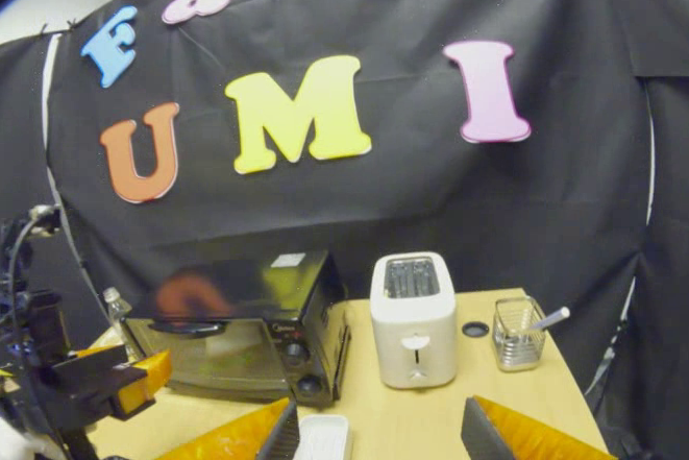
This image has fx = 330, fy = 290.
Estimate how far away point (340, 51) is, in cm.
64.1
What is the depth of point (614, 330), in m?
0.84
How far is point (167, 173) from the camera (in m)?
0.78
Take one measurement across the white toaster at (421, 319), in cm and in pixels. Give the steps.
True span: about 11.5 cm
Opposite edges: (372, 323), (454, 317)
Span in the image = sqrt((454 - 372)^2 + (323 - 317)^2) = 82 px
